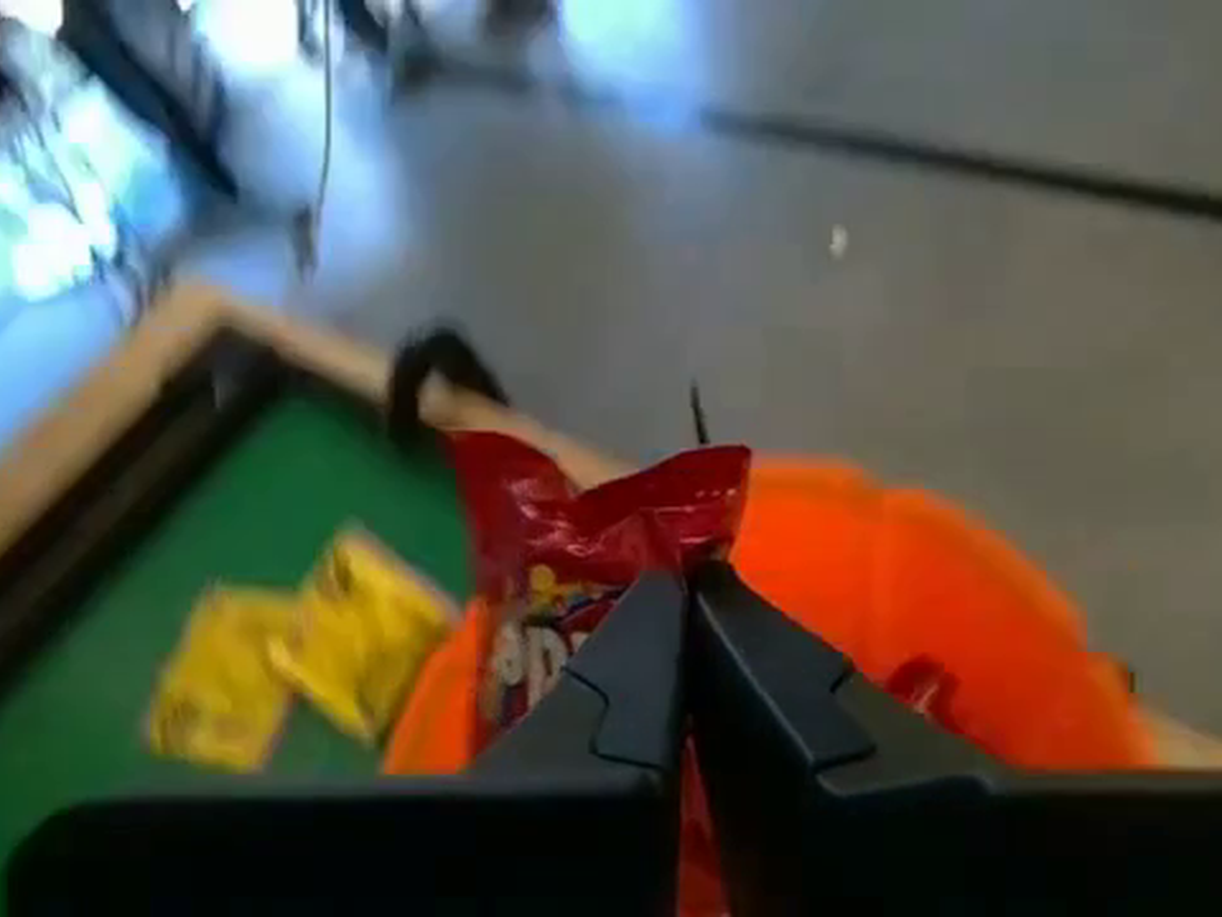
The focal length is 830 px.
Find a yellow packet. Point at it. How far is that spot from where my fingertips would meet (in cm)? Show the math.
Where the fingertips would meet: pixel (692, 599), depth ≈ 10.9 cm
Yellow packet: pixel (217, 714), depth ≈ 39.2 cm
Ahead = object depth - fingertip depth = 39.2 - 10.9 = 28.3 cm
Right of the fingertips ≈ -19.9 cm
Down from the fingertips ≈ 10.3 cm
Distance = √(ahead² + right² + down²) = √(28.3² + (-19.9)² + 10.3²) = 36.1 cm
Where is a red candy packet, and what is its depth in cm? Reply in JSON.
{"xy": [566, 538], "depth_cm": 12.7}
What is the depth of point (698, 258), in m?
1.731
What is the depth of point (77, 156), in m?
2.602
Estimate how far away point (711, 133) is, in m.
1.967
